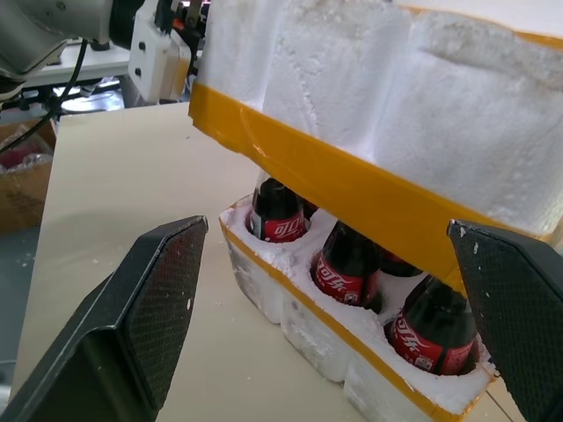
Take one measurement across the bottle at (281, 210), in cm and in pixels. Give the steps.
Physical size ≈ 5.0 cm
Endpoints: (253, 203), (304, 217)
Size in the image = √((304 - 253)² + (217 - 203)²) = 53 px
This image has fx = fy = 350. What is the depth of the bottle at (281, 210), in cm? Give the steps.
Depth = focal length × physical size / size in the image = 350 × 5.0 / 53 = 33.0 cm
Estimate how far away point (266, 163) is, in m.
0.21
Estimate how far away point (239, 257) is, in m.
0.33
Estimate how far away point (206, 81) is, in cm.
23.2
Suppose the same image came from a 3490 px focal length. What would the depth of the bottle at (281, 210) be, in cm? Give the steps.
Depth = focal length × physical size / size in the image = 3490 × 5.0 / 53 = 329.2 cm
